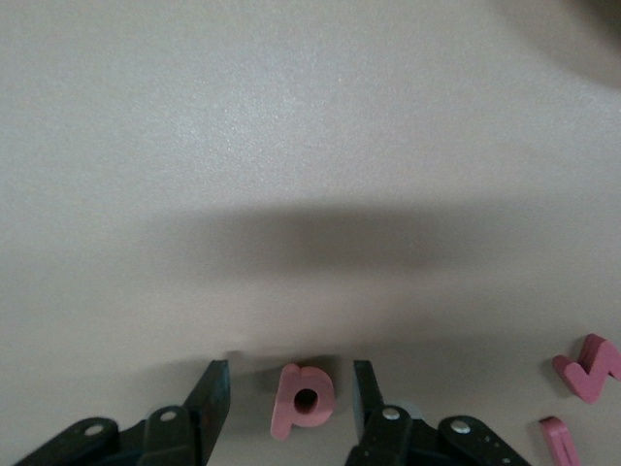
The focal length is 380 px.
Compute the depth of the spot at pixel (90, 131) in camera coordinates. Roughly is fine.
Around 15 centimeters

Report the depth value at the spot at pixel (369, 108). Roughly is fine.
Around 15 centimeters

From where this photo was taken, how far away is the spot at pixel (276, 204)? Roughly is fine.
Around 15 centimeters

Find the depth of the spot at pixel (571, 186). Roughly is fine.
Around 15 centimeters

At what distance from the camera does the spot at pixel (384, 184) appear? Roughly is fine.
Around 15 centimeters

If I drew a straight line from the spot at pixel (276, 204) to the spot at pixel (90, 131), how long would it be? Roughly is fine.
Around 8 centimeters

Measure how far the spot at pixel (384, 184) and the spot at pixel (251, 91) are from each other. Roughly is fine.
Around 6 centimeters

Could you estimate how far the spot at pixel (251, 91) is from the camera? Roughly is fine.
Around 15 centimeters

